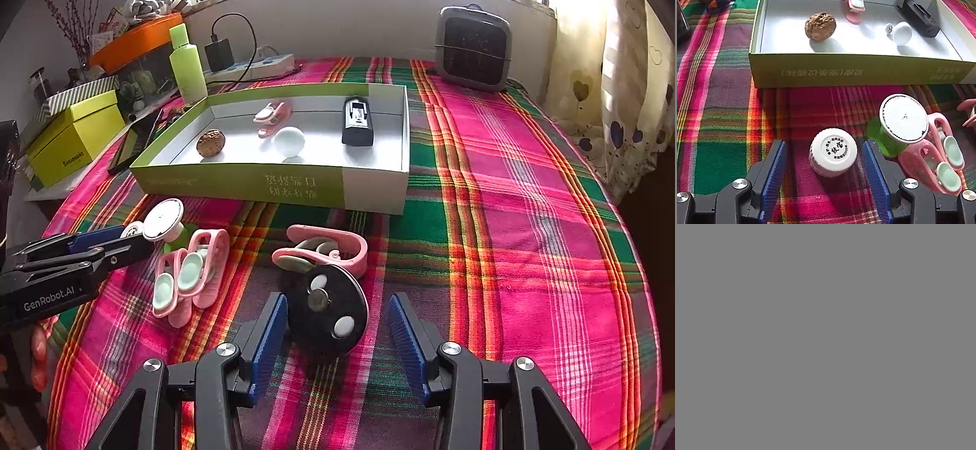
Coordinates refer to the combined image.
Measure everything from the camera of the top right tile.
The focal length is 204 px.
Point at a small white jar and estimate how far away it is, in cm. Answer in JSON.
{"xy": [833, 156], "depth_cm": 11.0}
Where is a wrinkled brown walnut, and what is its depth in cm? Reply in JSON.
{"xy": [820, 26], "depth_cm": 17.4}
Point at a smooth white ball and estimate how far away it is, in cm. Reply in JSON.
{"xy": [901, 33], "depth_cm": 19.3}
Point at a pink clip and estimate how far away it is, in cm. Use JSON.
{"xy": [855, 7], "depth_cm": 20.5}
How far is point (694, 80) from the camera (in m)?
0.15
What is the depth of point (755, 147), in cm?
12.4
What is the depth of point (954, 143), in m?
0.12
